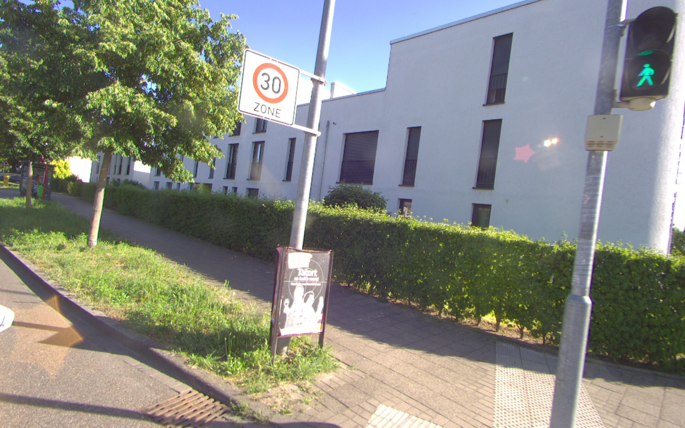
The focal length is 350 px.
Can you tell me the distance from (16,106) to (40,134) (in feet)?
4.38

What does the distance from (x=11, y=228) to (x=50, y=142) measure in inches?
239

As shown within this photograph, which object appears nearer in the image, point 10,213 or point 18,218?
point 18,218

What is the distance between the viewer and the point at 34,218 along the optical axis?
11.7 metres

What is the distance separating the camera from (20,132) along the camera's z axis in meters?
13.1

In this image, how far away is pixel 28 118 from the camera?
13.8m

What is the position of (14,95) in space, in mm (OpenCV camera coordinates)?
(-12857, -4822, 13738)

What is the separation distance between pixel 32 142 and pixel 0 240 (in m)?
7.05

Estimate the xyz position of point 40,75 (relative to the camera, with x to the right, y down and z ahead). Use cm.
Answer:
(-670, -314, 776)

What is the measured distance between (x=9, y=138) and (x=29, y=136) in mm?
681

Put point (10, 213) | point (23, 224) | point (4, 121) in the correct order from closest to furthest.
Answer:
point (23, 224) < point (10, 213) < point (4, 121)

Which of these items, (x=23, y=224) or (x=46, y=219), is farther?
(x=46, y=219)

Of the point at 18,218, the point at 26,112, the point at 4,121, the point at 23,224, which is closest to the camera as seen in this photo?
the point at 23,224

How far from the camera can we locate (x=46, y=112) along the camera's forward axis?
13.7 meters

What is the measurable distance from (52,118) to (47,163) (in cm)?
1148

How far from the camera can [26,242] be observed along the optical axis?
6693 mm

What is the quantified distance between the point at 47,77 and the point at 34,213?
8810mm

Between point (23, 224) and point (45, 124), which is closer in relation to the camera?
point (23, 224)

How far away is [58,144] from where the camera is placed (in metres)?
14.5

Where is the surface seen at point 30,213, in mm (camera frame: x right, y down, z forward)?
(-12207, -399, 13698)

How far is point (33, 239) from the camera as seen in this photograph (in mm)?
8077

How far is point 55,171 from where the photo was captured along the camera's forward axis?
2581cm

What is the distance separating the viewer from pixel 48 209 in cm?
1553
